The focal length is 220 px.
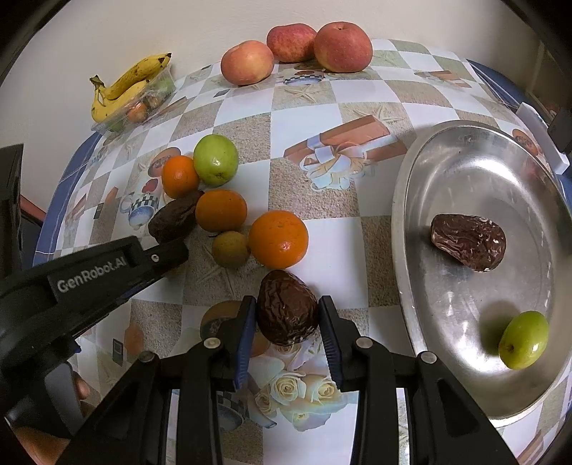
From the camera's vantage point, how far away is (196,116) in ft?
0.750

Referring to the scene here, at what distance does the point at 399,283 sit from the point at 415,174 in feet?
0.243

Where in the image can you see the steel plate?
[464,150]

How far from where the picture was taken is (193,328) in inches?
5.63

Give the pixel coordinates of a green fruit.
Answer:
[524,338]

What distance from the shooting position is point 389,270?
0.128 metres

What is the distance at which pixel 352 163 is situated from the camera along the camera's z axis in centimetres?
15.9

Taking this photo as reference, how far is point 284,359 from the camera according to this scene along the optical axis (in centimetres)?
12.3

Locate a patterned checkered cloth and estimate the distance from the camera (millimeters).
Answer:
(321,150), 168 millimeters

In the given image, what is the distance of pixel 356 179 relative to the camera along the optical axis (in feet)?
0.507

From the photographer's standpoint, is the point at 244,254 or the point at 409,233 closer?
the point at 409,233

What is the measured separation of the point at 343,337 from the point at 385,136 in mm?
163

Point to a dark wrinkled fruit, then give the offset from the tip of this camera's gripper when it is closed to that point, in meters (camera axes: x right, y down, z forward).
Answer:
[288,311], offset (0.000, -0.004, -0.024)

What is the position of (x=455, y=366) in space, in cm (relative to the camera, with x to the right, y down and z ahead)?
(11.0, 7.8, 9.3)

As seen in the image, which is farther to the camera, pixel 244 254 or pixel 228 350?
pixel 244 254

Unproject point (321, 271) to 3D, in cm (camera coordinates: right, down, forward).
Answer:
(2.3, 1.6, 13.8)

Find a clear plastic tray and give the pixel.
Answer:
(138, 107)

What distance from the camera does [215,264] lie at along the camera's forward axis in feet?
0.514

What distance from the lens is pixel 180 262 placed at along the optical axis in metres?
0.141

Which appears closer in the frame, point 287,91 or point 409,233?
point 409,233

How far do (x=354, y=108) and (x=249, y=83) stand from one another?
0.515 ft

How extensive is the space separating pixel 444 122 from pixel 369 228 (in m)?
0.113
